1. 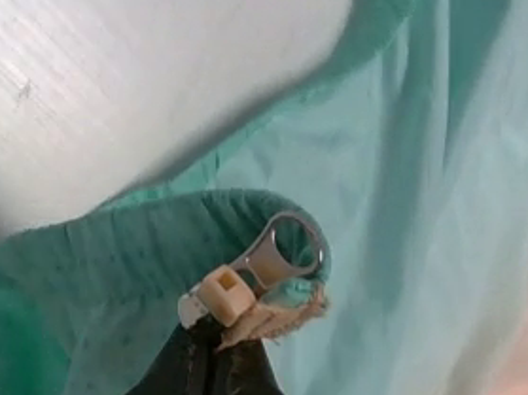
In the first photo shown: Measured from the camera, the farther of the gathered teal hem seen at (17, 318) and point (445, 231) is point (445, 231).
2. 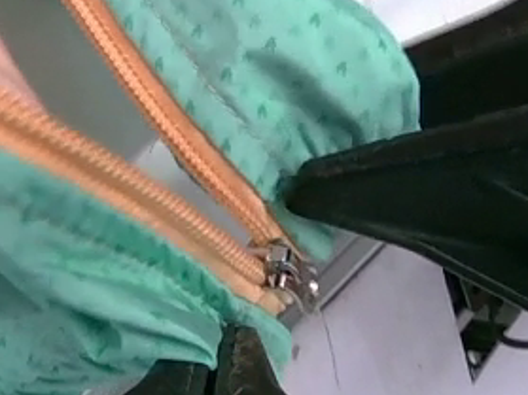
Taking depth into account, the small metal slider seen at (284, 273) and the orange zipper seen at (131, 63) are 2.0 in apart.
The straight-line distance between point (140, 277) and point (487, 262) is 2.7 in.
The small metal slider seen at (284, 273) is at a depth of 6.0 in.
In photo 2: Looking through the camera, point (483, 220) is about 5.4 in away.
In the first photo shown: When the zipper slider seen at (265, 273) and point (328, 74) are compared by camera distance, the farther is point (328, 74).
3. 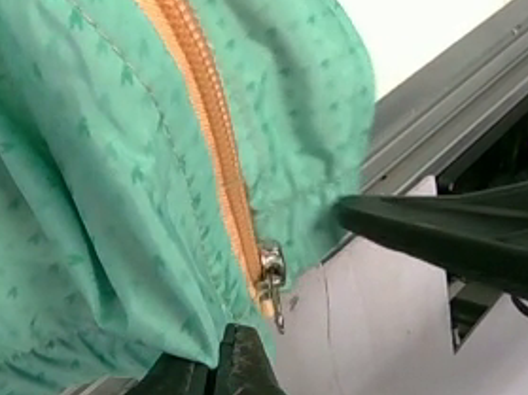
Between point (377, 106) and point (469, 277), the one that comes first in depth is point (469, 277).
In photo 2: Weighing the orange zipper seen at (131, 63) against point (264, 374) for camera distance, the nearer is point (264, 374).
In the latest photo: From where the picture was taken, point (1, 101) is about 5.1 in away.
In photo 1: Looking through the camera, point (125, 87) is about 11.9 in away.
